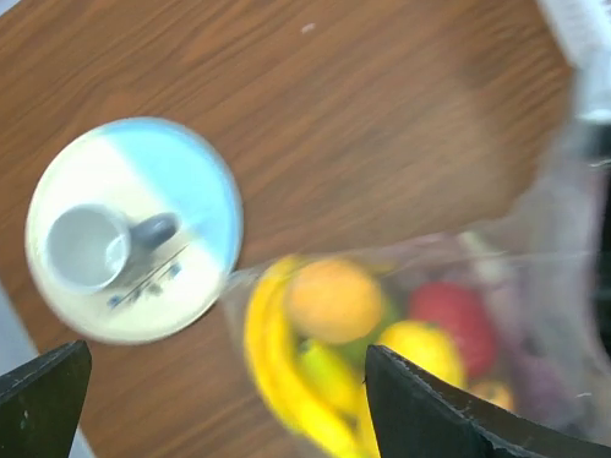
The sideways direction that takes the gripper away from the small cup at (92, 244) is right.
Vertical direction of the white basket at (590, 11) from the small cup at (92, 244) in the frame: up
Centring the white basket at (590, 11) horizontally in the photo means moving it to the left.
